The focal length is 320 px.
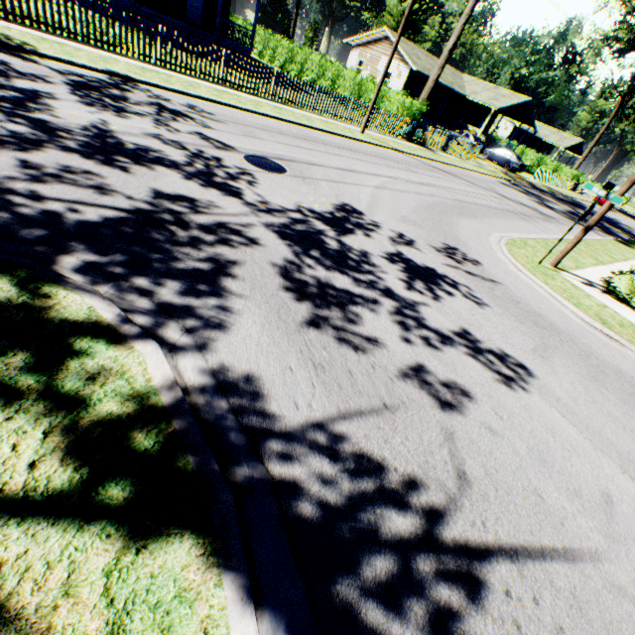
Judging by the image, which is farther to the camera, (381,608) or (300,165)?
(300,165)

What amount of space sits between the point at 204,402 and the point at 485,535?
8.77 ft

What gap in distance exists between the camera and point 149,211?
4.67 metres

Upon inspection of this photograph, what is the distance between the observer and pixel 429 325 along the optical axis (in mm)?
4965

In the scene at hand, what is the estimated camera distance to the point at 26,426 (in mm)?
2111

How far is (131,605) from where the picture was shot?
66.0 inches

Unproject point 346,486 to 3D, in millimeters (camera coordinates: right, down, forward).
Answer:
(243, 1406, 2639)

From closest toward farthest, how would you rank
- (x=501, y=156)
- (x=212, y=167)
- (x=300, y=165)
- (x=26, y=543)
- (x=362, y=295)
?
(x=26, y=543) → (x=362, y=295) → (x=212, y=167) → (x=300, y=165) → (x=501, y=156)

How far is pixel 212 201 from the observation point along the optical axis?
559 centimetres

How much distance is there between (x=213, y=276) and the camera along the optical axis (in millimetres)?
4066

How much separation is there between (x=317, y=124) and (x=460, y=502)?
52.0 ft

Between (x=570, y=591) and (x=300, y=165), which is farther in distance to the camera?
(x=300, y=165)

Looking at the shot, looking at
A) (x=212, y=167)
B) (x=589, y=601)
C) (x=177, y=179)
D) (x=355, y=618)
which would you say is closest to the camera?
(x=355, y=618)

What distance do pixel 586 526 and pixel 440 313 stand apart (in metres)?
3.16

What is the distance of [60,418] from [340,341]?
277cm

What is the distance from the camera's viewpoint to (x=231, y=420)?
2.74m

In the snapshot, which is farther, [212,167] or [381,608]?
[212,167]

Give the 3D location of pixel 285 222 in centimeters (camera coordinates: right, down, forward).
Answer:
(-60, -178, 595)

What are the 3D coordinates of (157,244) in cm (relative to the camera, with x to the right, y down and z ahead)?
(-210, -96, 416)

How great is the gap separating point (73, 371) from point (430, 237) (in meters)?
7.87

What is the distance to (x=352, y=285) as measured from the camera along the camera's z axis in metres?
5.08

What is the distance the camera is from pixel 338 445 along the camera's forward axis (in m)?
2.91

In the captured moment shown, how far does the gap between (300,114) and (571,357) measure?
1494 centimetres
